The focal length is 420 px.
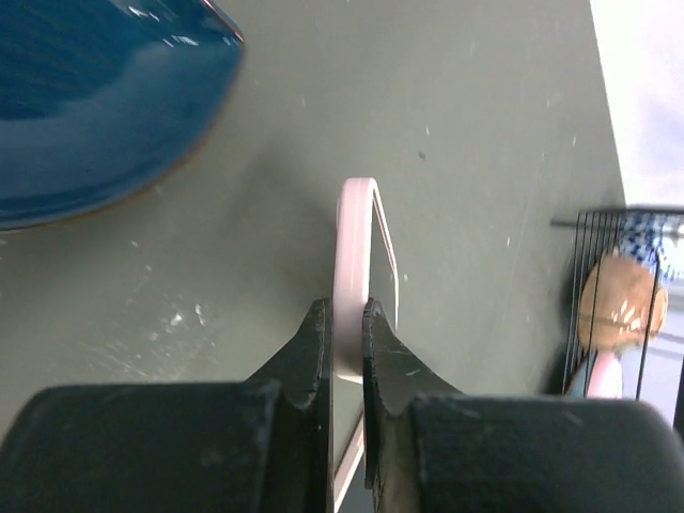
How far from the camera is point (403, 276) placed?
30.3cm

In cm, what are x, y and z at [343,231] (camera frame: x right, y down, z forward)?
(-0.1, -0.9, 14.0)

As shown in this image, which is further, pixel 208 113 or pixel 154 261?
pixel 154 261

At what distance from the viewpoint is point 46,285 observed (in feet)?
0.509

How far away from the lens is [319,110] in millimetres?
232

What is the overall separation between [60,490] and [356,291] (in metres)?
0.105

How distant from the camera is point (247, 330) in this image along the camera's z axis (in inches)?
8.59

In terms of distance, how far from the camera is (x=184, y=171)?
18.5 cm

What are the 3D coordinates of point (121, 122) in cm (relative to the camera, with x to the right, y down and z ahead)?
(-7.9, -4.7, 14.5)

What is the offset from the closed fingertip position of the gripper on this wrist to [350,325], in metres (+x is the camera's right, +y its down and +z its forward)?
(0.000, 0.000, -0.034)

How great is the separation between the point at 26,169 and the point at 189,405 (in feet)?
0.437

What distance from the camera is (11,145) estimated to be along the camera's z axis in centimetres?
12.6

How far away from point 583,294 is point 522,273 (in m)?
0.131

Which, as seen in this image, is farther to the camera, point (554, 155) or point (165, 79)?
point (554, 155)

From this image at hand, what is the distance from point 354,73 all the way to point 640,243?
0.520 m

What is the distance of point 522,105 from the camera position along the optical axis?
1.302ft

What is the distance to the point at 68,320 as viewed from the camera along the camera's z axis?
16.1cm

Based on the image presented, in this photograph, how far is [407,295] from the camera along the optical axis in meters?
0.309

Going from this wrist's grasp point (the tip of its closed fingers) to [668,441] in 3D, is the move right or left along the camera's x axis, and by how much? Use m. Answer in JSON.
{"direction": "right", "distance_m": 0.025}

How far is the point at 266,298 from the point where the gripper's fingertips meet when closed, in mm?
87

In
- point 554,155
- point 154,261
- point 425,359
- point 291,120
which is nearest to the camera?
point 154,261

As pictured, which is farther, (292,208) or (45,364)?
(292,208)

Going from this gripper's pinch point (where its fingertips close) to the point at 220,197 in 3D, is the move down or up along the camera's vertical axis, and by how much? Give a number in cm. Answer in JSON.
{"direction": "up", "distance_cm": 4.8}

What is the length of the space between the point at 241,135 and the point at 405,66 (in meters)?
0.135

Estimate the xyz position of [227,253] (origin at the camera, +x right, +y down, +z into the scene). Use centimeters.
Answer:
(-5.9, -0.2, 20.5)

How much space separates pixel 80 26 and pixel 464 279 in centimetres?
31.1

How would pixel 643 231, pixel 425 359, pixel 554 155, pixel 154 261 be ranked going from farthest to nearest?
pixel 643 231
pixel 554 155
pixel 425 359
pixel 154 261
